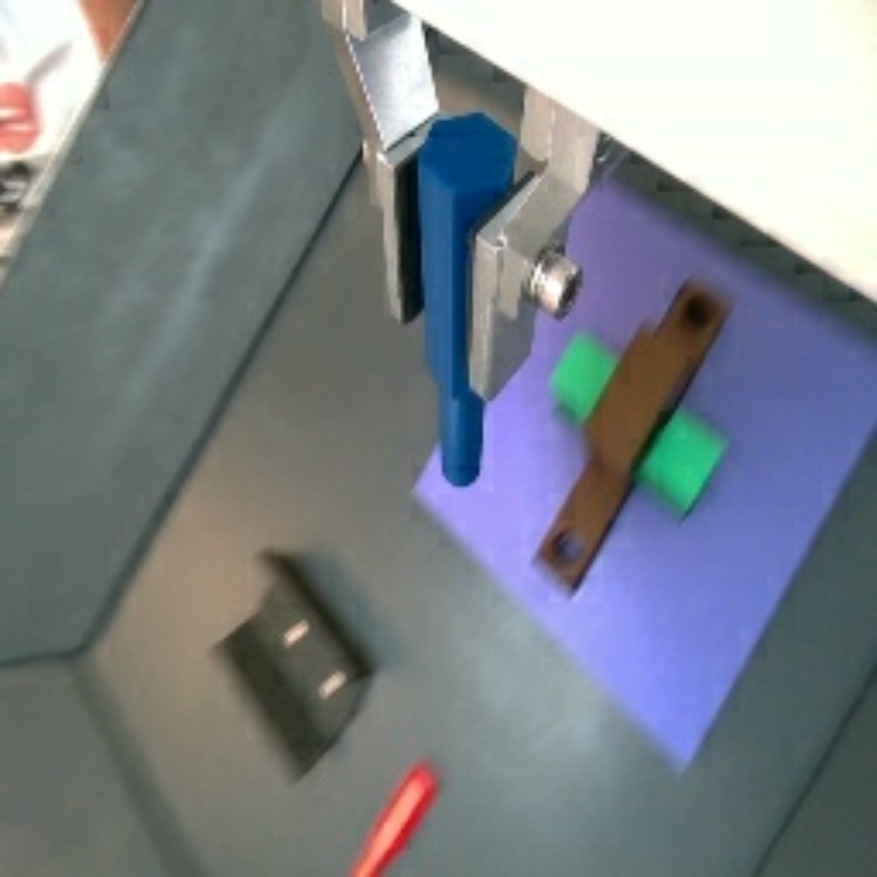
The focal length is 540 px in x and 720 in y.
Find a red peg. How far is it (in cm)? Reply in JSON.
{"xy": [399, 820], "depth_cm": 41.6}
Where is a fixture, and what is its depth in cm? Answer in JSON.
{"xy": [306, 662], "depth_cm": 47.8}
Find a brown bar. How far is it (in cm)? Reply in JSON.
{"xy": [632, 429], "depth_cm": 29.7}
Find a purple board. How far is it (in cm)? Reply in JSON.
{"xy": [775, 519], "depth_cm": 33.5}
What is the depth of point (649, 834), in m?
0.377
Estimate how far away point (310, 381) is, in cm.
53.2
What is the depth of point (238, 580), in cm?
52.4
